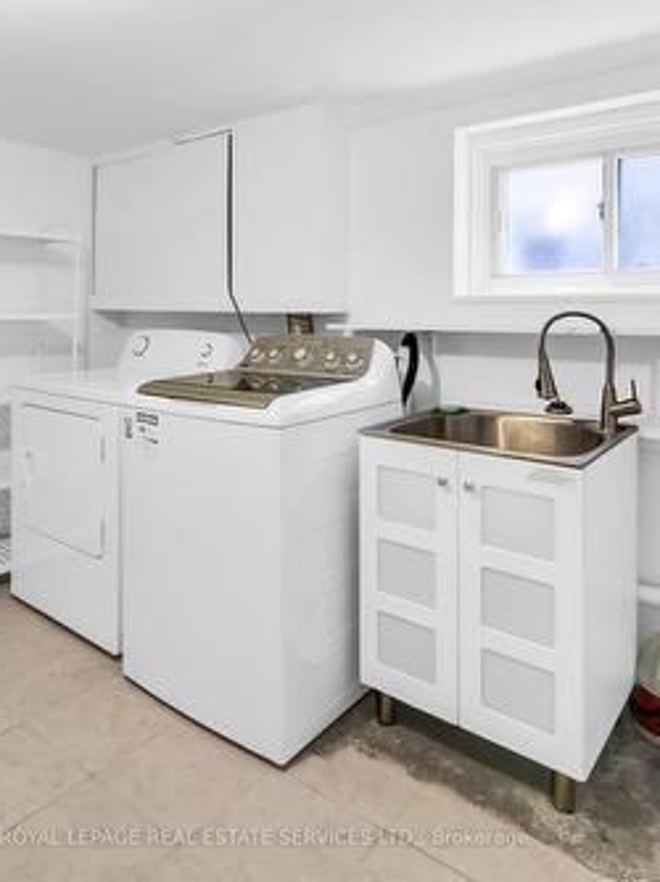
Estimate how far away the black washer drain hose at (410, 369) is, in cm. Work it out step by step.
Opposite edges: (406, 331), (407, 406)
Physical size ≈ 27.8 cm
Apparent size = √((407 − 406)² + (406 − 331)²) = 75 px
Focal length ≈ 690 px
Depth = focal length × physical size ÷ apparent size = 690 × 27.8 ÷ 75 = 255.8 cm
